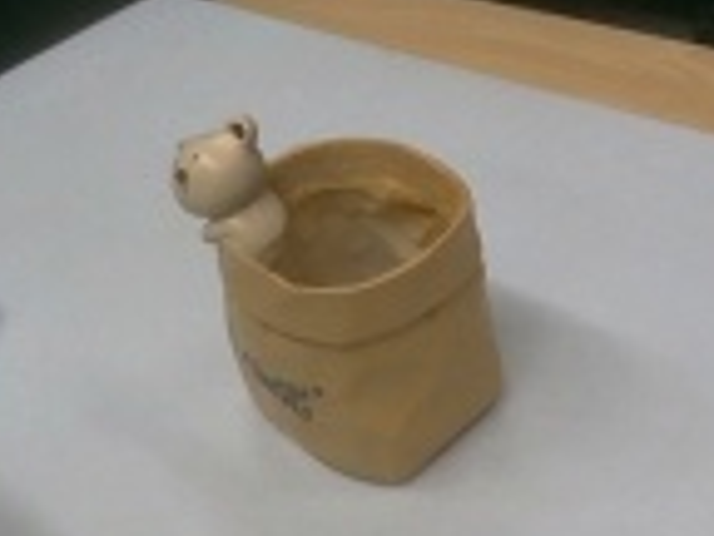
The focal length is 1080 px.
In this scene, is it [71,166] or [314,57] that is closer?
[71,166]

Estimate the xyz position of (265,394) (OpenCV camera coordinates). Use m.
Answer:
(-0.028, 0.038, 0.331)

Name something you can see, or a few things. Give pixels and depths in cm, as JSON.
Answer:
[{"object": "tan pot", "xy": [354, 310], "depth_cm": 28.0}]

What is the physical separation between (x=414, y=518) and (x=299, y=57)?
317mm

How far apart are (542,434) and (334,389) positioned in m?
0.070

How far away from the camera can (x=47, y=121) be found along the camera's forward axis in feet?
1.849

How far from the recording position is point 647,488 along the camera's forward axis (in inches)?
11.94

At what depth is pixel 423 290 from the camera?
0.285 meters

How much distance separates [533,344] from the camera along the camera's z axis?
1.178 ft

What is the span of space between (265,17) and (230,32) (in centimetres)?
2.3

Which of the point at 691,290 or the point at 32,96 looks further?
the point at 32,96

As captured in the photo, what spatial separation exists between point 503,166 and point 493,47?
0.473ft

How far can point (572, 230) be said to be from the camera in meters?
0.403

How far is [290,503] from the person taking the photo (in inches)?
12.80

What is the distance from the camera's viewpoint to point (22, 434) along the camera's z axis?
0.372 metres

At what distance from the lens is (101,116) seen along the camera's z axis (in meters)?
0.554

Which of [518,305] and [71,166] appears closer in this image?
[518,305]

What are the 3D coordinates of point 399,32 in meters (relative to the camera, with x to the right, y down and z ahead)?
(0.024, -0.133, 0.604)
